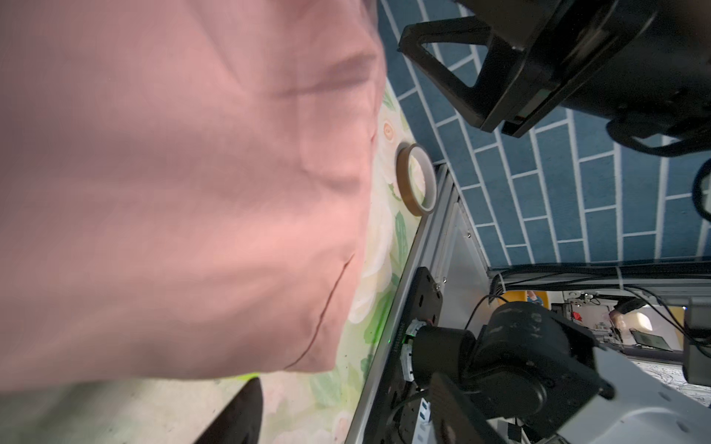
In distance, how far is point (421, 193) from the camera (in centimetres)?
36.8

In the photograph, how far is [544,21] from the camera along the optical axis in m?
0.088

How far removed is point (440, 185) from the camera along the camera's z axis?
1.384 ft

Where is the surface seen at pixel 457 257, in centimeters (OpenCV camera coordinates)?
(20.5, 2.9, 45.8)

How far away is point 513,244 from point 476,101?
1.525ft

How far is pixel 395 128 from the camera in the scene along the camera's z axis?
0.331m

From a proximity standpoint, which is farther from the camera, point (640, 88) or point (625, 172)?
point (625, 172)

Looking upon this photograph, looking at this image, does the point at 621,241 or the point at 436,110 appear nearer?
the point at 436,110

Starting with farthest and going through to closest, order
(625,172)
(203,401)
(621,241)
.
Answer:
(621,241), (625,172), (203,401)

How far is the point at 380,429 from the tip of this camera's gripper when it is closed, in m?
0.180

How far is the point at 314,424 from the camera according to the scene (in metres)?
0.189

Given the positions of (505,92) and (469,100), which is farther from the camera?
(469,100)

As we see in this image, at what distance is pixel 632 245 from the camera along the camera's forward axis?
1.398 feet

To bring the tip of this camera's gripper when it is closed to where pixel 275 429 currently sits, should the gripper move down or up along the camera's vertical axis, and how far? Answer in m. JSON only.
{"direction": "down", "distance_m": 0.065}

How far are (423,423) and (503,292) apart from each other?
0.411 meters

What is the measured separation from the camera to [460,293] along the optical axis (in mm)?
447

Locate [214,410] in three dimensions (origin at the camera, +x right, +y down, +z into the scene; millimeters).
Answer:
(-74, 88, 139)

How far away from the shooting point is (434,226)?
0.386 m

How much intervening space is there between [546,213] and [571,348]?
0.333m

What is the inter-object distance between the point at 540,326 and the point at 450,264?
0.764 ft

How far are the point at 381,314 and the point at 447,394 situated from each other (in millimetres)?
188

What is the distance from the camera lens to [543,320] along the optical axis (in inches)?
7.80

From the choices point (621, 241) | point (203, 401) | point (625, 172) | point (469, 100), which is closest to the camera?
point (203, 401)

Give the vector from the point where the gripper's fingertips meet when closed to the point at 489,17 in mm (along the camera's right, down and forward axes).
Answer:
(56, -131, 2)

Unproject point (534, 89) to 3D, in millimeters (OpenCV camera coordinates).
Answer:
(87, -65, 115)

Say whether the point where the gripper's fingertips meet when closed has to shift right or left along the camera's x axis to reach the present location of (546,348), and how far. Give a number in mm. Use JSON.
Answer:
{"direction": "right", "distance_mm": 143}

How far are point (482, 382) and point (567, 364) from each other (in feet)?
0.188
